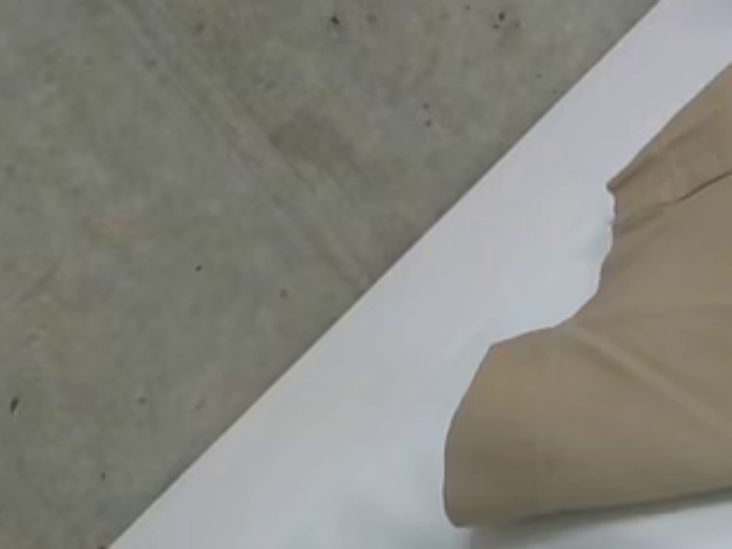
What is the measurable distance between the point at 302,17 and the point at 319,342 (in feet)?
0.704

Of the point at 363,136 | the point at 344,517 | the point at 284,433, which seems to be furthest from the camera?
the point at 363,136

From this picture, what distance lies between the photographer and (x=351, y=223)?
619 mm

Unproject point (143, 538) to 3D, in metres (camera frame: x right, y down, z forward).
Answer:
(-0.124, 0.147, 0.531)

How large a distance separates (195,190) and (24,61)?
0.125m

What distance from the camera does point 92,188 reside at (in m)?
0.545

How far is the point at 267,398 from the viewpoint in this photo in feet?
1.915

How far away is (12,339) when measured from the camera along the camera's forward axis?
53.0 cm

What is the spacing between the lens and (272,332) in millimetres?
596

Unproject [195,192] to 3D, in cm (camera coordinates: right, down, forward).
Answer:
(-10.6, -5.2, 57.3)

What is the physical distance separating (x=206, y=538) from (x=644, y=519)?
25.7cm

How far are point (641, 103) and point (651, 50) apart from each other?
0.333 ft

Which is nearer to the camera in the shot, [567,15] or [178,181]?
[178,181]

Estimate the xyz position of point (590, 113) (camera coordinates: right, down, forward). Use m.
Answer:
(0.151, -0.109, 0.610)

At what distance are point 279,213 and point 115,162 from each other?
10.9cm

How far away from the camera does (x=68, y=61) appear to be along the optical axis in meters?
0.538

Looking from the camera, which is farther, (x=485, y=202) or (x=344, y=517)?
(x=485, y=202)

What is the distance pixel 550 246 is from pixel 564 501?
0.202m

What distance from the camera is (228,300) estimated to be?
0.583 meters

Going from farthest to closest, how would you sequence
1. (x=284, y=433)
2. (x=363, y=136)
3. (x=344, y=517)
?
(x=363, y=136) > (x=284, y=433) > (x=344, y=517)

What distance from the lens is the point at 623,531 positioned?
28.6 centimetres

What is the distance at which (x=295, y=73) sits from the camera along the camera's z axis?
1.964 ft
